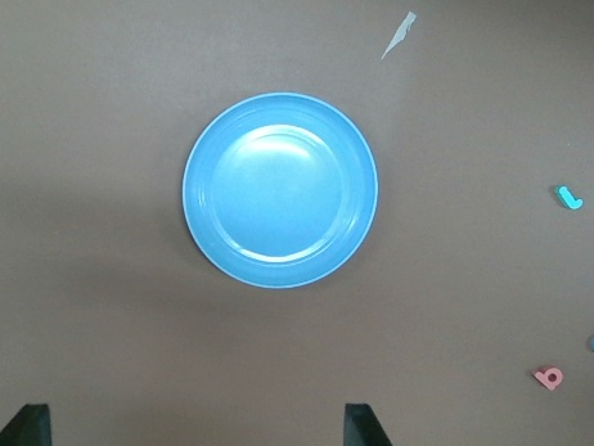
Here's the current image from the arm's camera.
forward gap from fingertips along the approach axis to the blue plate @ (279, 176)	360 millimetres
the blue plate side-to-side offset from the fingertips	Right: 60 millimetres
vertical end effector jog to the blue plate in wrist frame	Up: 83 millimetres
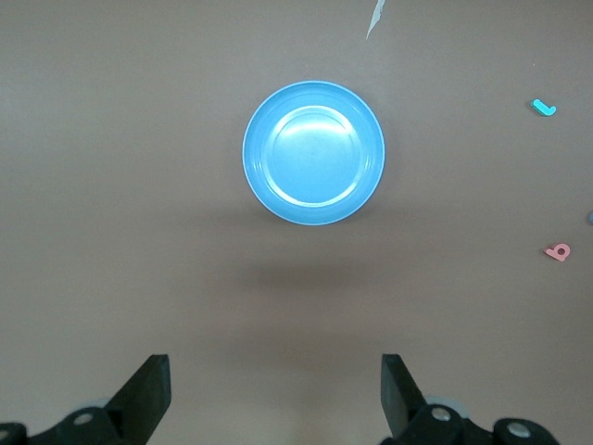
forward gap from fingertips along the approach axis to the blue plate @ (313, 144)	364 millimetres
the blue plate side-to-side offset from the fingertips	Right: 30 millimetres
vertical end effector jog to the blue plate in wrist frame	Up: 148 millimetres
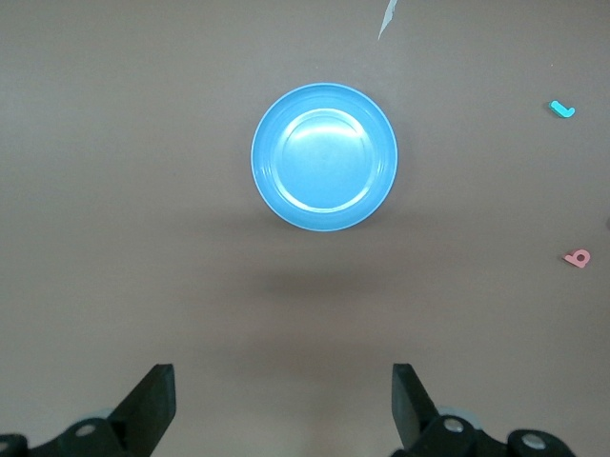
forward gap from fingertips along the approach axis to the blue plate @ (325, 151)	364 millimetres
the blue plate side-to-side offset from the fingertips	Right: 34 millimetres
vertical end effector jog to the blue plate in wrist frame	Up: 143 millimetres
